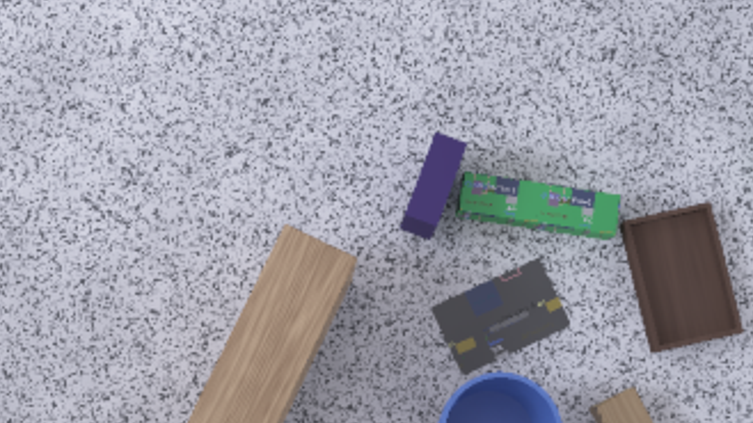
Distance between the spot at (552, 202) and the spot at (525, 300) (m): 0.072
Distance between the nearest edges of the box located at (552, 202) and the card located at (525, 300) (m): 0.021
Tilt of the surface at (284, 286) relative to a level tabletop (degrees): 0
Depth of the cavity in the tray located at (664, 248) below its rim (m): 0.010
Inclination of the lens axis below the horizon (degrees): 79
